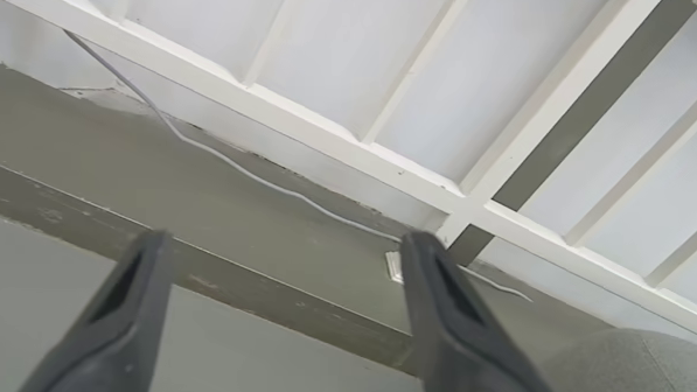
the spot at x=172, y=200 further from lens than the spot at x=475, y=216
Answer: nope
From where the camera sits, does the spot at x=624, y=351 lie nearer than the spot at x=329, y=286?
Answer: yep
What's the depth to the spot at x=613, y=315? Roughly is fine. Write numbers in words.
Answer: one hundred twenty-nine centimetres
